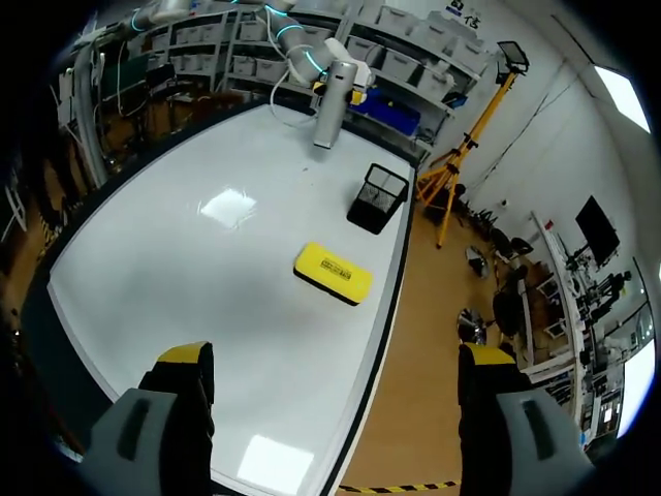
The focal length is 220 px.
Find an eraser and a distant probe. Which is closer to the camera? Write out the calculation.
Eraser: at (333, 273), depth ≈ 30.7 cm
Distant probe: at (328, 103), depth ≈ 33.8 cm
Depths: 30.7 < 33.8
Closer: eraser
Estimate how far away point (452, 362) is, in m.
1.167
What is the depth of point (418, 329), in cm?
124.2
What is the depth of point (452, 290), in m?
1.521
